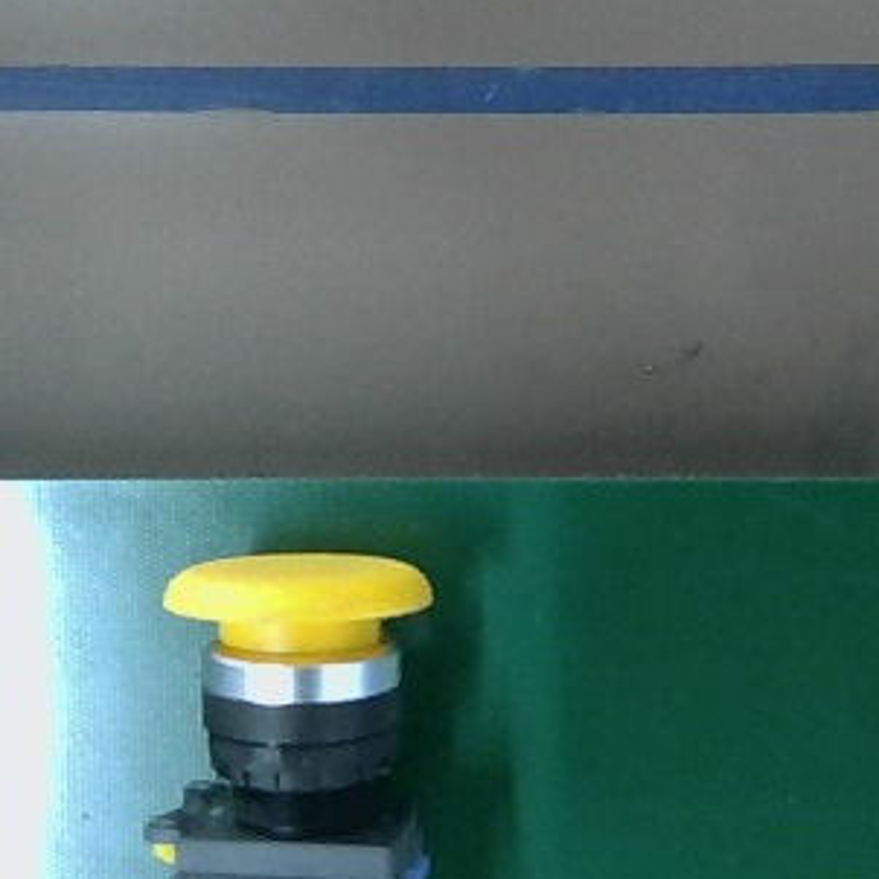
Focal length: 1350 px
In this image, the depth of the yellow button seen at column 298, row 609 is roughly 20.8 cm.
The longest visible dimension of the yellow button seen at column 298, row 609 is 4.2 cm.
